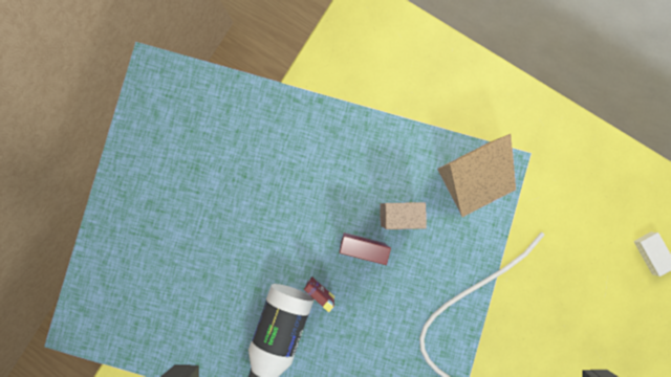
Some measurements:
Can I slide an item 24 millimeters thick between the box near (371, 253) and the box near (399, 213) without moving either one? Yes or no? No
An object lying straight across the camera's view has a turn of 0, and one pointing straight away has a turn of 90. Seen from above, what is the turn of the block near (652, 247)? About 61 deg
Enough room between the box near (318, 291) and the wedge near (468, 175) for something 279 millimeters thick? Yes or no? No
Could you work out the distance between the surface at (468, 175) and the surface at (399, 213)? About 84 millimeters
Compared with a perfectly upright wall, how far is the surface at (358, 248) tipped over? About 90 deg
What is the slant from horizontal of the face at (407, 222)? About 1 deg
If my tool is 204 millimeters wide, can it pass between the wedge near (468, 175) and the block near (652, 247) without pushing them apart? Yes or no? No
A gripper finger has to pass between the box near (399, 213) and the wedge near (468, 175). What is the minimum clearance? About 38 millimeters
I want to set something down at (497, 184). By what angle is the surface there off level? About 47 deg
